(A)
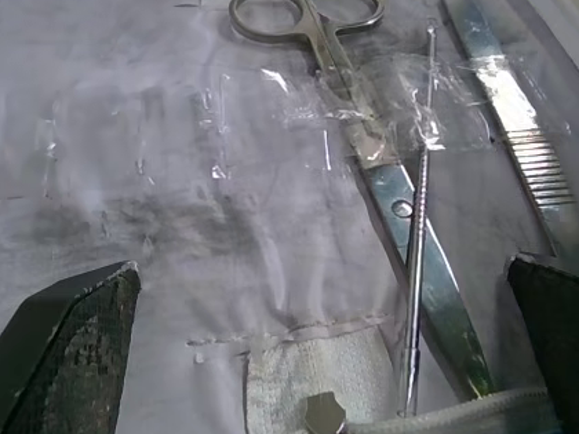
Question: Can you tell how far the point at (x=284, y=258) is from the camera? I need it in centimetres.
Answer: 10.6 cm

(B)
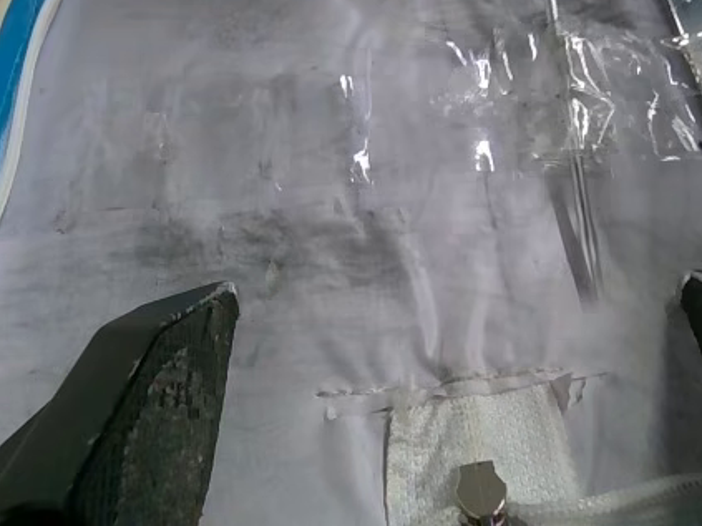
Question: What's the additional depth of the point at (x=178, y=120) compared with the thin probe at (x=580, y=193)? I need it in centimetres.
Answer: 2.6 cm

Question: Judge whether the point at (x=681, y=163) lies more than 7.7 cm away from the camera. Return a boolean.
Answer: true

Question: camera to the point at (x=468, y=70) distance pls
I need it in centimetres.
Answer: 13.1 cm

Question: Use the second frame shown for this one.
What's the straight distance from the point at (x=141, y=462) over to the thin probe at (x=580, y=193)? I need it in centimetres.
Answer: 8.0 cm

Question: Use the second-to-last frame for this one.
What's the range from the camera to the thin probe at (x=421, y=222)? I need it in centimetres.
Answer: 11.0 cm

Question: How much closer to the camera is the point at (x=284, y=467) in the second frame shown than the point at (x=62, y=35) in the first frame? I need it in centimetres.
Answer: 6.5 cm

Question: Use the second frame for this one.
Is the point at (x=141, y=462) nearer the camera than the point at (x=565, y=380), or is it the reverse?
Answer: the point at (x=141, y=462)

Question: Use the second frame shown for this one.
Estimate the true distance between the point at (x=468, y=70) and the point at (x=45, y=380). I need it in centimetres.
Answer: 9.5 cm

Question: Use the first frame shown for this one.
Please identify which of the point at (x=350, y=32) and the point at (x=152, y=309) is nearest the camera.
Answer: the point at (x=152, y=309)

